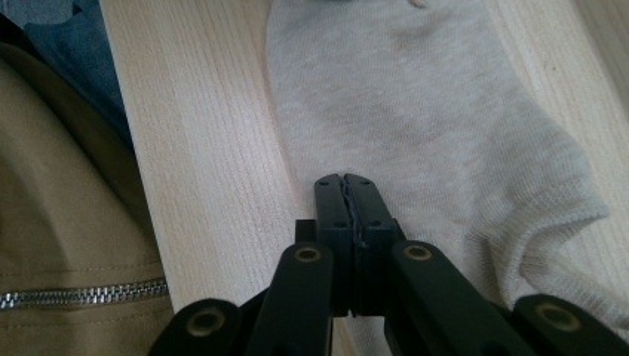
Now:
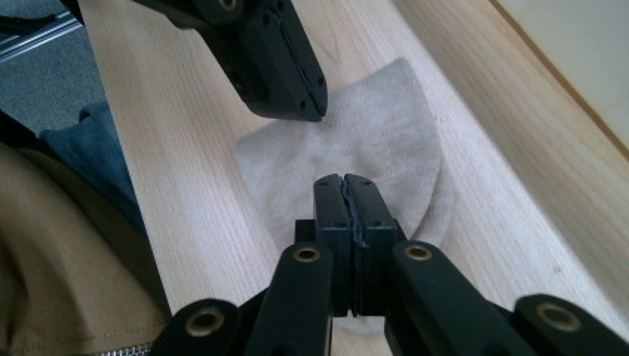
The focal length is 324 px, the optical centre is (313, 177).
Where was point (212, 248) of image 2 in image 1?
[218, 199]
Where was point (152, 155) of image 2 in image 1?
[149, 67]
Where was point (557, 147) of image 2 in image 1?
out of view
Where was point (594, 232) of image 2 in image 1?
out of view
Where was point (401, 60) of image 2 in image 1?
out of view
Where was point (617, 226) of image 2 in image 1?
out of view
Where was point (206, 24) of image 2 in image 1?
moved
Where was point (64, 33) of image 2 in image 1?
out of view
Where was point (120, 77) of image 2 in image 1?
out of view
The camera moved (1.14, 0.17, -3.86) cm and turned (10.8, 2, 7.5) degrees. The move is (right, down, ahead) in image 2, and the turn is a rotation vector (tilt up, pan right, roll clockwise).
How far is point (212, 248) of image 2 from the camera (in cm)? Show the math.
Same point in image 1: (218, 199)
Lens distortion: small
Corrected for the turn = (218, 199) rotated by (-10.8, -2, -7.5) degrees = (210, 276)
Disparity in y = 276 - 248 = 28 px
Pixels from centre = 276 - 177 = 99 px
Depth = (focal length · move down - pixels from centre · move ahead) / disparity = (324 · 0.17 - 99 · (-3.86)) / 28 = (55.08 - (-382.14)) / 28 = 437.22 / 28 = 15.6 cm
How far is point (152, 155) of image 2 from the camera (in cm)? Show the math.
Same point in image 1: (149, 67)
Lens distortion: small
Corrected for the turn = (149, 67) rotated by (-10.8, -2, -7.5) degrees = (132, 152)
Disparity in x = 132 - 152 = -20 px
Pixels from centre = 132 - 313 = -181 px
Depth = (focal length · move right - pixels from centre · move ahead) / disparity = (324 · 1.14 - (-181) · (-3.86)) / (-20) = (369.36 - 698.66) / (-20) = -329.3 / (-20) = 16.5 cm
